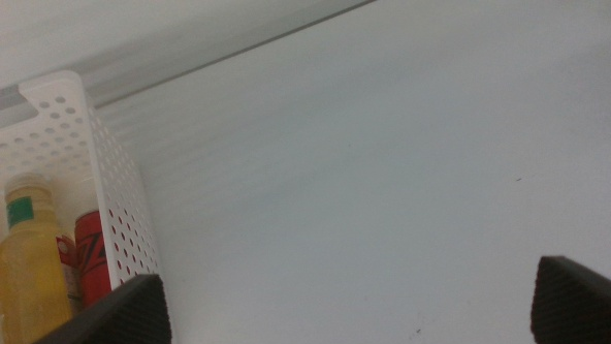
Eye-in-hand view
**Question:** After a 0.5 m push forward along its pointing axis, is the end effector still shy of the red can near (93, 257)? Write 1 for yes and 0 for no.
**Answer:** 0

**Question:** Would the hand remain short of the white perforated dustbin near (114, 196) following a 0.1 m forward move along its axis? Write 1 for yes and 0 for no.
**Answer:** 1

**Question:** Sideways distance, fingertips to the red can near (93, 257)? Use m. Roughly is fine.
**Answer:** 0.21 left

**Question:** What depth would a depth sensor at the camera report for the yellow juice bottle near (30, 274)? Use m. Roughly is fine. Leave out the unit.
**Answer:** 0.41

